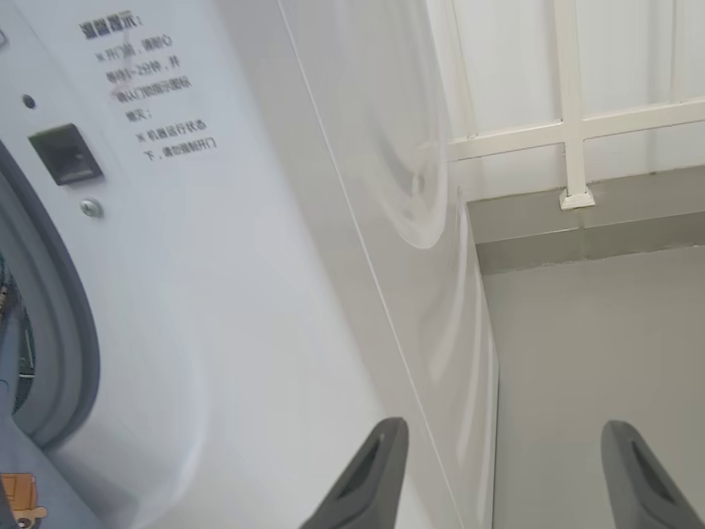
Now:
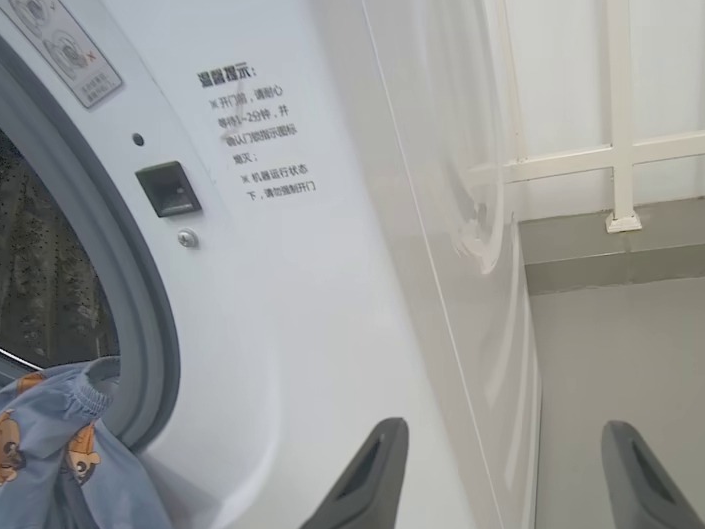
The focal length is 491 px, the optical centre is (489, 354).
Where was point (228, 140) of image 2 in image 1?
[119, 96]
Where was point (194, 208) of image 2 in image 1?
[95, 174]
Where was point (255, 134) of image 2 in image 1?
[147, 88]
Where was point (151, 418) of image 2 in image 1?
[69, 414]
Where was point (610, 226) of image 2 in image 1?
[563, 203]
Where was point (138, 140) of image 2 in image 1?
[29, 102]
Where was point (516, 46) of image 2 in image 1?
[462, 19]
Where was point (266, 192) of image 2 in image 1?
[164, 151]
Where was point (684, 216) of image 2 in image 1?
[637, 192]
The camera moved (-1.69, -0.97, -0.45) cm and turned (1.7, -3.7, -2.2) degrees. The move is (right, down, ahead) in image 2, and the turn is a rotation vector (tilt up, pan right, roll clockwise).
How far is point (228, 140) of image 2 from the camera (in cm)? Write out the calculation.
Same point in image 1: (119, 96)
Lens distortion: too large to triangulate
Depth ≈ 17.7 cm
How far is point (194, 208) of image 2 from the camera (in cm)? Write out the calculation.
Same point in image 1: (95, 174)
Lens distortion: too large to triangulate
Depth ≈ 21.1 cm
